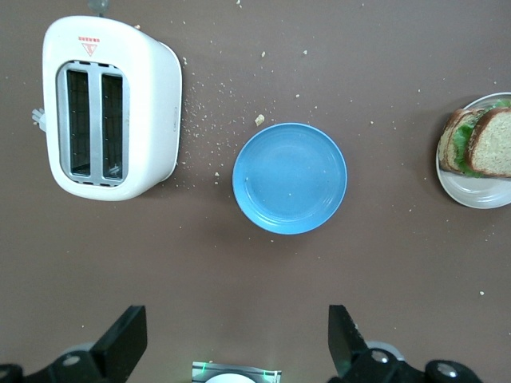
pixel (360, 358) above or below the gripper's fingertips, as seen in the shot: below
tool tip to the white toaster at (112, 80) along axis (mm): 227
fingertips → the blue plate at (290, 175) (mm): 403
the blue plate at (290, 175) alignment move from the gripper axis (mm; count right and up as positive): [66, 63]
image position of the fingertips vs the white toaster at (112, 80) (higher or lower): lower
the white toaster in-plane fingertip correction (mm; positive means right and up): [-167, 183]
